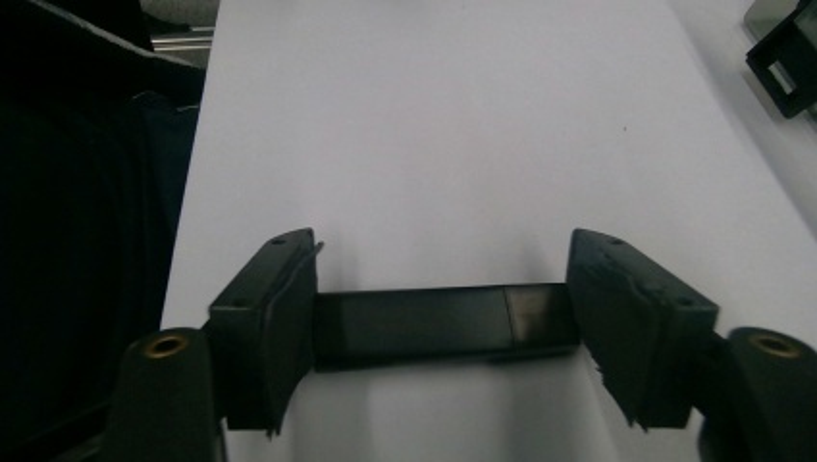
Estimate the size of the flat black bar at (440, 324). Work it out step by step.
Actual size: about 5.4 cm
Edge pixels: (315, 332), (572, 317)
Size in the image = sqrt((572 - 315)^2 + (332 - 317)^2) = 257 px
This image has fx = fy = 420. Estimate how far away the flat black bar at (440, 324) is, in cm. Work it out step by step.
Distance from the camera = focal length * actual size / size in the image = 420 * 5.4 / 257 = 8.8 cm
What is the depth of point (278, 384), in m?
0.065
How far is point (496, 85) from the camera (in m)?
0.141
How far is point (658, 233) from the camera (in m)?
0.116
